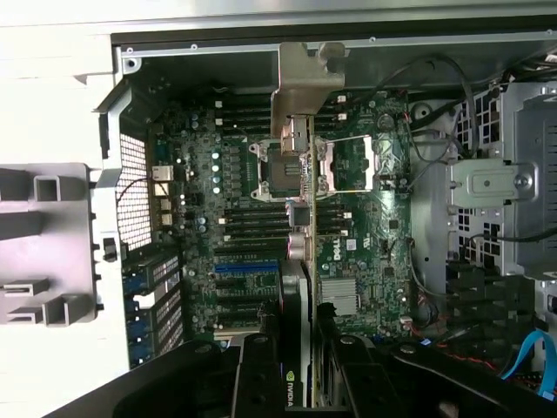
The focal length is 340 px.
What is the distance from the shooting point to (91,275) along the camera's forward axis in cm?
43.9

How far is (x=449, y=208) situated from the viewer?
17.04 inches

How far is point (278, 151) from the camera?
0.41m

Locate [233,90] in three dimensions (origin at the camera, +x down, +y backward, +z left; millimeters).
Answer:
(-143, -396, 51)

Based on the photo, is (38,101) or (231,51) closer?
(231,51)

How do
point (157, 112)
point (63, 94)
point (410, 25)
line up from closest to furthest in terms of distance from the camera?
point (410, 25)
point (157, 112)
point (63, 94)

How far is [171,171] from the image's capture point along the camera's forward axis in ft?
1.26

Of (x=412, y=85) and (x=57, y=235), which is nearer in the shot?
(x=412, y=85)

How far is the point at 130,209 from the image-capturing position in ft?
1.08

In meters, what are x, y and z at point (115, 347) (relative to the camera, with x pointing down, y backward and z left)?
(0.109, -0.275, 0.131)

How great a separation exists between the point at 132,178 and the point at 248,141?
0.14 meters

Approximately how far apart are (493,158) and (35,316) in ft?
1.80

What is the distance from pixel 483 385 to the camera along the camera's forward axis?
0.277ft

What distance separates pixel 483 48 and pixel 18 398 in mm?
668

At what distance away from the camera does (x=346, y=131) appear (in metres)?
0.41

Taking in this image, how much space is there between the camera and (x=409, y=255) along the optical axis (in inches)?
15.40

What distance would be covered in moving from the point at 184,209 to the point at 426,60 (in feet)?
0.98

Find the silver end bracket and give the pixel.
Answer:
(305, 73)
